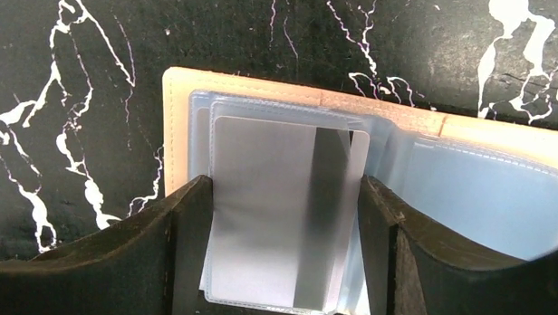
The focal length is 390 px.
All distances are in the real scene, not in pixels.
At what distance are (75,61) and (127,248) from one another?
10.2 centimetres

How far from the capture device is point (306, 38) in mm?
131

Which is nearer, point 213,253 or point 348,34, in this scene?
point 348,34

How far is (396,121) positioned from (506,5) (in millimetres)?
49

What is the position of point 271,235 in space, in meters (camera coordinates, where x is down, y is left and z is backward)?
(0.030, 0.003, -0.156)

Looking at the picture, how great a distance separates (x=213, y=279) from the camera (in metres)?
0.168

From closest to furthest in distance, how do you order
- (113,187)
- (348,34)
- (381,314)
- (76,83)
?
(381,314) < (348,34) < (76,83) < (113,187)

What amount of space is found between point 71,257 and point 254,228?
0.277 feet

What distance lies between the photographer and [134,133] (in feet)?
0.537

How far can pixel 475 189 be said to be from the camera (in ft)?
0.444

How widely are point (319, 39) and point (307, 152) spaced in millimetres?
39

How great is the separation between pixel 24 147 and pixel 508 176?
0.197 m

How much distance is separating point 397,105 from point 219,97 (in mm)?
63

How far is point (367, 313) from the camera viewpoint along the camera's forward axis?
0.580 ft

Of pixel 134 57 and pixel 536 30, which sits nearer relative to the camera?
pixel 536 30

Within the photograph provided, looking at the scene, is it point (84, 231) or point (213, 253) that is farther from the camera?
point (84, 231)

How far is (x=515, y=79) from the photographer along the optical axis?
0.123 meters

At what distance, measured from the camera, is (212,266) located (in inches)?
6.48

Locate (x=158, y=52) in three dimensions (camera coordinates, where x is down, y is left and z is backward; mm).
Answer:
(-39, 44, -144)

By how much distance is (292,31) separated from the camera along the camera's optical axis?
0.429 ft

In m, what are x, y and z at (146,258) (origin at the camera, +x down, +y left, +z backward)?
(0.021, 0.027, -0.084)

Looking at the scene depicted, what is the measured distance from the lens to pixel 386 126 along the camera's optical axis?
0.135m

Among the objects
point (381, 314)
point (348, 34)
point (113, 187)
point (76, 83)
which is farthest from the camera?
point (113, 187)
